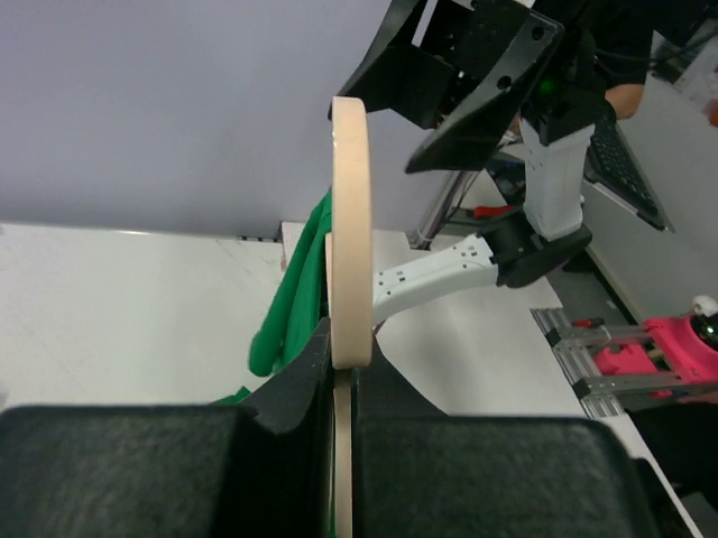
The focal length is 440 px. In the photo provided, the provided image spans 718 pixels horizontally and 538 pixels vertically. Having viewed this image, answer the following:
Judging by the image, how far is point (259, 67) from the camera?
25.50 inches

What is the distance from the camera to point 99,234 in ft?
2.391

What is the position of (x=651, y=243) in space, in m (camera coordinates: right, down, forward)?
(1.513, -0.152, 2.296)

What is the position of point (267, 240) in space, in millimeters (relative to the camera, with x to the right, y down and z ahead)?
(-193, -63, 858)

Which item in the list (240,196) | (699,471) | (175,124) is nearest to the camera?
(175,124)

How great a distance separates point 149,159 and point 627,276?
249.8 cm

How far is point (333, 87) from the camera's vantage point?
2.275ft

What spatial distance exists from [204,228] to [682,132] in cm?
237.2

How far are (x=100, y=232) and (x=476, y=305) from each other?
708mm

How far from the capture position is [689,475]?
3.095 feet

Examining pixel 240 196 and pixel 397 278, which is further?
pixel 240 196

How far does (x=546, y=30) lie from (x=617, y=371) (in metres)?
0.827

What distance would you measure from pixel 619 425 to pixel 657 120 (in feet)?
6.900

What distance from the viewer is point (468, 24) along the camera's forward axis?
0.990ft

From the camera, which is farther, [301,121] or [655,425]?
[655,425]

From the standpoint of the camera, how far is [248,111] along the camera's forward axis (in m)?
0.693

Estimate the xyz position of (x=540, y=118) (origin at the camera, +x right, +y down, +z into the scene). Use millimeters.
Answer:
(160, -142, 399)

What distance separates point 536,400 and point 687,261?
1.881 m

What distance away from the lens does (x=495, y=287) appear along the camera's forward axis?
0.954 meters

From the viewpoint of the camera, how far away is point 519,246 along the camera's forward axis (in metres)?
0.581

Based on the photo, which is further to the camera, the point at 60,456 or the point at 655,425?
the point at 655,425

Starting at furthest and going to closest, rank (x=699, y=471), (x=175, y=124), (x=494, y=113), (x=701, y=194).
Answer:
(x=701, y=194), (x=699, y=471), (x=175, y=124), (x=494, y=113)

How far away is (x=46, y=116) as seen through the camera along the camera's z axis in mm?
633
